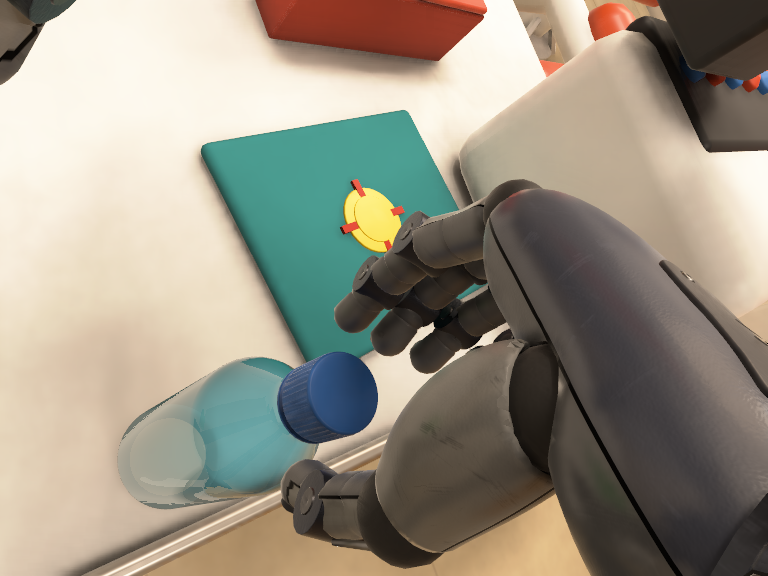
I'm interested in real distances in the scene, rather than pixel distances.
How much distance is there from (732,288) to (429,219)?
0.322 meters

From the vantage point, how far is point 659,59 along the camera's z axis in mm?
432

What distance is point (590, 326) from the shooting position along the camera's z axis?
9.3 cm

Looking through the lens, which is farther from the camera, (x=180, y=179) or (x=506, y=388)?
(x=180, y=179)

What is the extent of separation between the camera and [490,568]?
1.425 metres

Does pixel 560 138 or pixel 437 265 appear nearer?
pixel 437 265

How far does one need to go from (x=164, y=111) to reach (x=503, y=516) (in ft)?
1.224

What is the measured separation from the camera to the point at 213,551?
1057 mm

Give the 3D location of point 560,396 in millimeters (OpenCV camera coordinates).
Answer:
(28, 17, 91)

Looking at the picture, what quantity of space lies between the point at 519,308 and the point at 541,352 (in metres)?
0.012

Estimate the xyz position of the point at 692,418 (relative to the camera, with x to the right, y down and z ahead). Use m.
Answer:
(0.040, 0.017, 0.075)

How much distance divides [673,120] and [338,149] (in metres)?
0.250

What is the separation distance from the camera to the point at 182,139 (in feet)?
1.298

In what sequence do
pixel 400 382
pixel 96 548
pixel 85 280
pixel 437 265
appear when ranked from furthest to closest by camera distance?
1. pixel 400 382
2. pixel 85 280
3. pixel 96 548
4. pixel 437 265

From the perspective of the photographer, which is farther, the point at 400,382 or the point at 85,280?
the point at 400,382

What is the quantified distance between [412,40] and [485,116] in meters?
0.126

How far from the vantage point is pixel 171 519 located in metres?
0.313

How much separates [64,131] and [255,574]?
97.3 cm

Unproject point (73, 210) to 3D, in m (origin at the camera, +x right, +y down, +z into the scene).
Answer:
(-0.180, -0.045, 0.336)

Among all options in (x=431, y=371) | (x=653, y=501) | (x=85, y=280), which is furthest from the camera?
(x=85, y=280)

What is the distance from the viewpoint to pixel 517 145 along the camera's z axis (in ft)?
1.639

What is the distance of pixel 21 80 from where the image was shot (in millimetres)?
343

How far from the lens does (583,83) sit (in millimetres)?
448
